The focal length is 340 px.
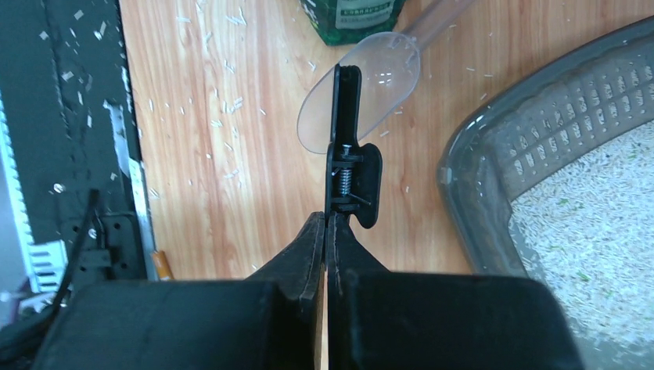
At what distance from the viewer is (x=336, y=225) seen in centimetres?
12.5

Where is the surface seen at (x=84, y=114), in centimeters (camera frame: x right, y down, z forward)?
(-22.8, -6.6, 31.1)

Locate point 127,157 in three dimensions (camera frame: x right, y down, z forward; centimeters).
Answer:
(-19.3, -2.7, 32.2)

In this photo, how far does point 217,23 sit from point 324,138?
14.2 centimetres

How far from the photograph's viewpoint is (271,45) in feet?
1.00

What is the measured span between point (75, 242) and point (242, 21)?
10.54 inches

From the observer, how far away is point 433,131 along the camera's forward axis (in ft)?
1.05

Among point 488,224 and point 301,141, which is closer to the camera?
point 488,224

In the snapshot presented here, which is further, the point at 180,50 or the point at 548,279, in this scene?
the point at 548,279

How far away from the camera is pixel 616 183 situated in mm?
320

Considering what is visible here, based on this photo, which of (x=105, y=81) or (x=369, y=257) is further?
(x=105, y=81)

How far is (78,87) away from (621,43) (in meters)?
0.45

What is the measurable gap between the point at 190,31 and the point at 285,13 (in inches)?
3.47

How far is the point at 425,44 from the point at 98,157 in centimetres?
32.6

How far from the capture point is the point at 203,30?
30.3 cm

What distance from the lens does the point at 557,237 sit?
329 millimetres

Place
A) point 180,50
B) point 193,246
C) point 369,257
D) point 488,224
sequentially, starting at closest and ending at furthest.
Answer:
point 369,257 → point 488,224 → point 180,50 → point 193,246

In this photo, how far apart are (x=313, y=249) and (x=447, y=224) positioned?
26.3 centimetres

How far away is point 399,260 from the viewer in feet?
1.11

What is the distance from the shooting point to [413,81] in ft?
1.00

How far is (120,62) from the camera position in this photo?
0.31m

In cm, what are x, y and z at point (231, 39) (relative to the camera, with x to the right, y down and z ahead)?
(-8.7, -13.3, 30.5)

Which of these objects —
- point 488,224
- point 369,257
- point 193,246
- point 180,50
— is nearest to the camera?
point 369,257
